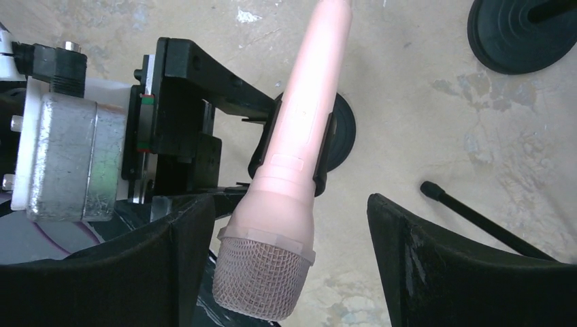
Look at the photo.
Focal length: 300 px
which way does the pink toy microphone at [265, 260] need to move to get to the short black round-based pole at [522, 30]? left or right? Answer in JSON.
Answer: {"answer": "right"}
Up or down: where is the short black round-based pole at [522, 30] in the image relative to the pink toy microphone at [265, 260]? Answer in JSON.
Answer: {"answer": "up"}
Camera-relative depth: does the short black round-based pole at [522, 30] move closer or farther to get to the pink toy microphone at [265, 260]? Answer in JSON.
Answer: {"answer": "closer"}
